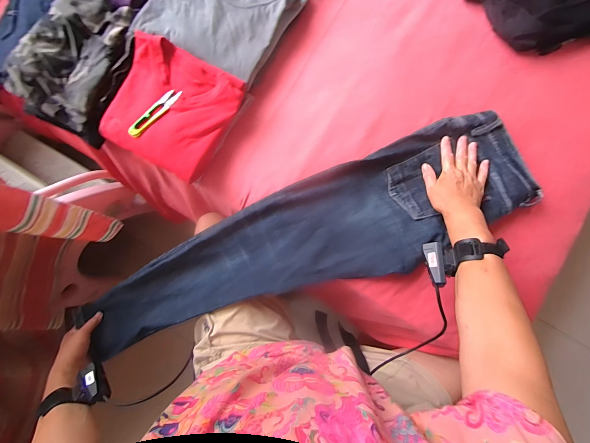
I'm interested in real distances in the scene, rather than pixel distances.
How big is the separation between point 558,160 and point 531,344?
0.445 meters

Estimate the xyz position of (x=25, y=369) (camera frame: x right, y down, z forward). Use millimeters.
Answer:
(-844, 463, 835)

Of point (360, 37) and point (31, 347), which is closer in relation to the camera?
point (360, 37)

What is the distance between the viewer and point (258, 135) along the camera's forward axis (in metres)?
0.553

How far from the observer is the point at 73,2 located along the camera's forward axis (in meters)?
0.511

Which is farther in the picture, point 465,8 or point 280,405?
point 465,8

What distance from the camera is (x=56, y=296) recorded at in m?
0.701

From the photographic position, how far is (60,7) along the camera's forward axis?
505 millimetres

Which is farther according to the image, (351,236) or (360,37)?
(360,37)

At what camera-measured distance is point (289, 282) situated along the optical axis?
54.0 cm

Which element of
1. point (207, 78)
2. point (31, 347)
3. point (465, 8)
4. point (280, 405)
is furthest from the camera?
point (31, 347)

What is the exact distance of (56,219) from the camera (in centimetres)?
57.1

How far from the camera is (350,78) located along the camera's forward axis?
1.841ft

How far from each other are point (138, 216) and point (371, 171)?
819 mm

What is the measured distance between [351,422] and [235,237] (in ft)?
1.245

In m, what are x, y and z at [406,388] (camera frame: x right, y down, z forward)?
(0.226, 0.337, 0.539)

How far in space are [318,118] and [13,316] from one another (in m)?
0.829

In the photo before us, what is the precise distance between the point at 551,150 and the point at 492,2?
0.324 metres

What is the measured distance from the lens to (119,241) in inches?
35.88

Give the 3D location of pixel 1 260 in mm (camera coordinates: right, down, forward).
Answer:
(-612, 81, 555)

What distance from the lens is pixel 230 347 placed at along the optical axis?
53.6cm

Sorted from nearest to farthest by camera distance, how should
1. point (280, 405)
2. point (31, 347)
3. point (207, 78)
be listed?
1. point (280, 405)
2. point (207, 78)
3. point (31, 347)

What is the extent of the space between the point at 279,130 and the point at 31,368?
1080 mm
